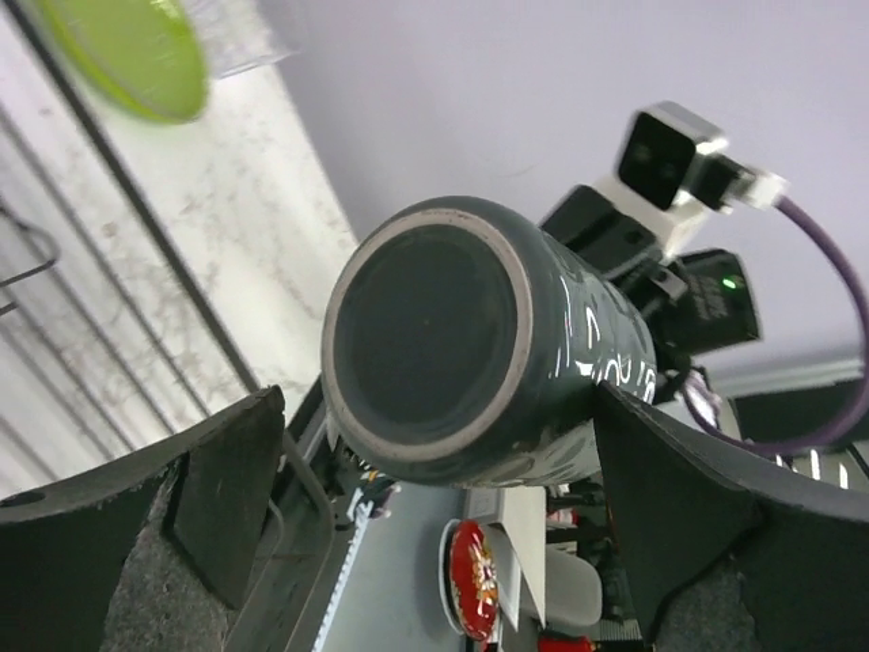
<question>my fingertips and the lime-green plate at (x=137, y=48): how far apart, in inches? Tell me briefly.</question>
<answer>The Euclidean distance from the gripper fingertips to the lime-green plate at (x=137, y=48) is 17.5 in.</answer>
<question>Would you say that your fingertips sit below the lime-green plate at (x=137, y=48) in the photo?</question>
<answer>Yes.</answer>
